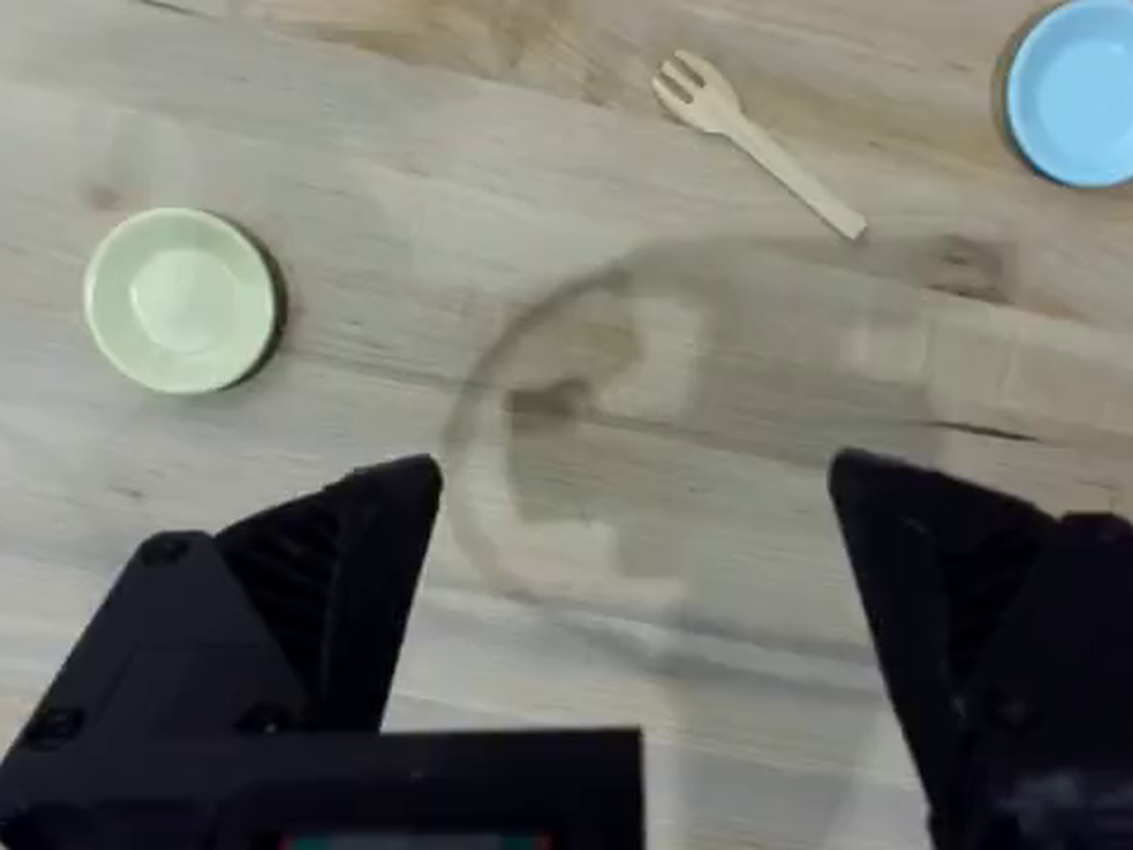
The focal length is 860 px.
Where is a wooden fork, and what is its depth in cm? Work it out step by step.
Position in the image: (756, 145)
Edge pixels: (663, 61), (830, 228)
Span in pixels = √((830 - 663)² + (228 - 61)²) = 236 px
Real span ≈ 10.3 cm
Depth = focal length × real span / span in pixels = 860 × 10.3 / 236 = 37.5 cm
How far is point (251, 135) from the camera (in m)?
0.37
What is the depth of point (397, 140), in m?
0.38
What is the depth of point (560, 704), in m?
0.41
